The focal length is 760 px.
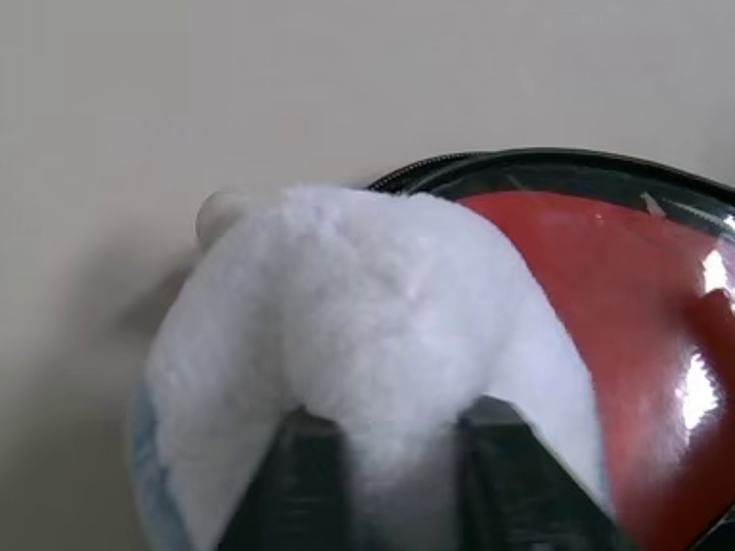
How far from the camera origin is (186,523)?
0.095 metres

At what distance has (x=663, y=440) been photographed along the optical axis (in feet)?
0.533

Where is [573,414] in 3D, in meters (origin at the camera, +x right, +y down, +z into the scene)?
(0.027, 0.019, 0.103)

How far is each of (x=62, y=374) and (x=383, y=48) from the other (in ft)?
0.453

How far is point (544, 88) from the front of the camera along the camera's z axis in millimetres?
242

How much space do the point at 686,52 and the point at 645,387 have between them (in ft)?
0.541

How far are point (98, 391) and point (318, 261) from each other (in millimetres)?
66

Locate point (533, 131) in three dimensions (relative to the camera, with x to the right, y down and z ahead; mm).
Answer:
(48, -42, 229)

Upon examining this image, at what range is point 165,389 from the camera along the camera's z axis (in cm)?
9.6

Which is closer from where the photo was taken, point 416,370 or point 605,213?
point 416,370

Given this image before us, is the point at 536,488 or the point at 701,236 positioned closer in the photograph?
the point at 536,488

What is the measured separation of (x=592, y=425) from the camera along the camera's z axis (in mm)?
109

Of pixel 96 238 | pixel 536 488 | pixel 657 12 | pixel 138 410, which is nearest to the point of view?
pixel 536 488

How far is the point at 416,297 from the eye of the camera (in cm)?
8.9

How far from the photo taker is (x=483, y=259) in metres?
0.100

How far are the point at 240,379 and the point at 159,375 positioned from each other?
0.040 ft

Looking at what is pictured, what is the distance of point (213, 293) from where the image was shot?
3.90 inches

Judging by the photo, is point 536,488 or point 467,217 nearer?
point 536,488

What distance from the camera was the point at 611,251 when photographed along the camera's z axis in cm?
18.8

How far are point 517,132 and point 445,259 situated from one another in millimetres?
141

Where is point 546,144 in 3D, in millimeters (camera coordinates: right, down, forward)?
(52, -38, 227)

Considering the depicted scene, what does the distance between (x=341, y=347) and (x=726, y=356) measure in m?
0.128

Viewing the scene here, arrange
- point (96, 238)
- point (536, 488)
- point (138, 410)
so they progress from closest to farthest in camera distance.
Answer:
1. point (536, 488)
2. point (138, 410)
3. point (96, 238)
